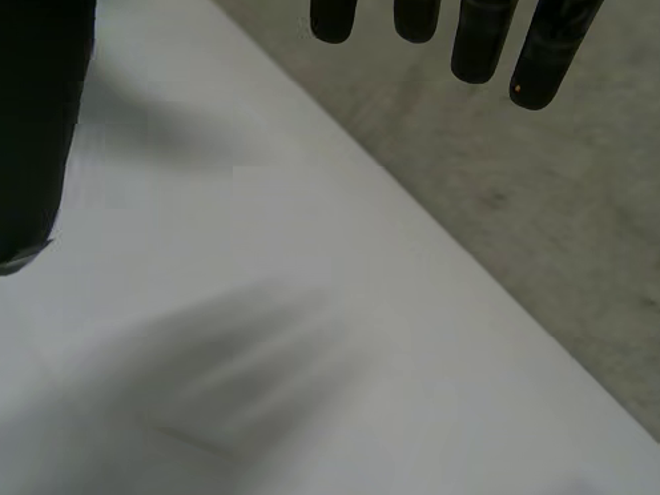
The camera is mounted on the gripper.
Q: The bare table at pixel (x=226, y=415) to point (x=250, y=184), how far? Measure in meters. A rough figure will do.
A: about 0.23 meters
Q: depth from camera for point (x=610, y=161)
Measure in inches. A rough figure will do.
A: about 23 inches
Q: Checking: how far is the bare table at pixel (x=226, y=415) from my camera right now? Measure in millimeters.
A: about 263 millimeters
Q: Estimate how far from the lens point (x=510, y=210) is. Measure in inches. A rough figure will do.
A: about 26 inches
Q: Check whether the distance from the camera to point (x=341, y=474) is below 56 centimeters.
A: yes
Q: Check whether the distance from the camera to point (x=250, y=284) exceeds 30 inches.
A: no
